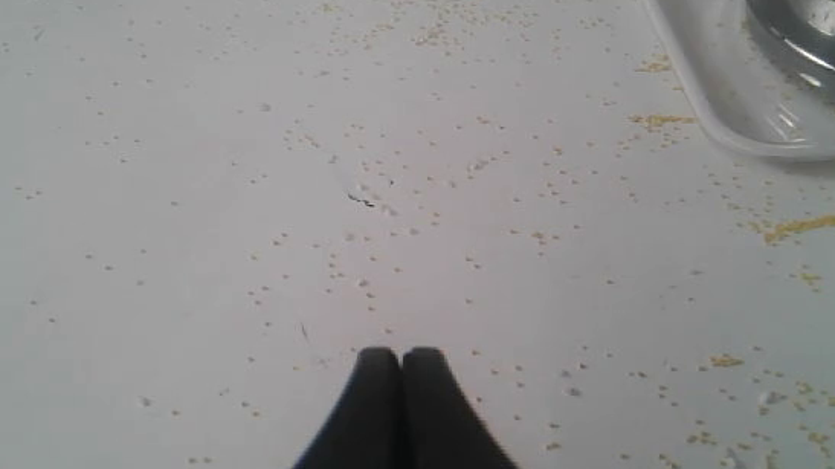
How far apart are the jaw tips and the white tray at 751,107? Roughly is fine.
From the fingertips, the distance to the white tray at 751,107 comes to 28 cm.
